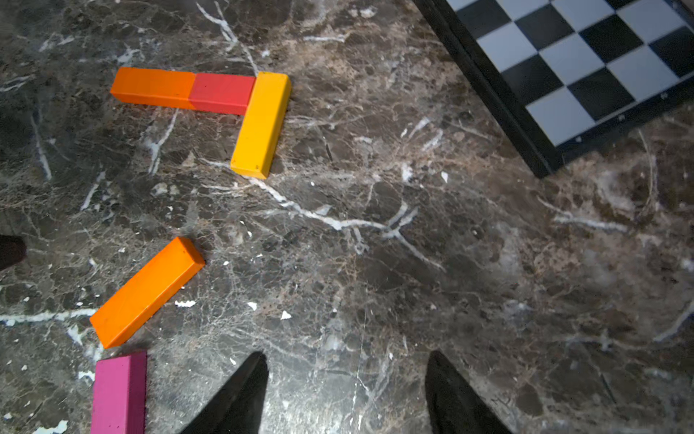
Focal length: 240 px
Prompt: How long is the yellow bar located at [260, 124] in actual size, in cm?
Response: 9.4 centimetres.

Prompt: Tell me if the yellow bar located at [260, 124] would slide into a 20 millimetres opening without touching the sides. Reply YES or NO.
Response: NO.

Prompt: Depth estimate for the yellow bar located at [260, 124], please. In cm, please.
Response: 21.3 centimetres.

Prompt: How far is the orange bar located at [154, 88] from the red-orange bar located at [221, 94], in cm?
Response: 7.2 centimetres.

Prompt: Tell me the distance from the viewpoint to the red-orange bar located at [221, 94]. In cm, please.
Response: 22.4 centimetres.

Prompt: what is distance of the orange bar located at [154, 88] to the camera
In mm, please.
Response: 235 millimetres.

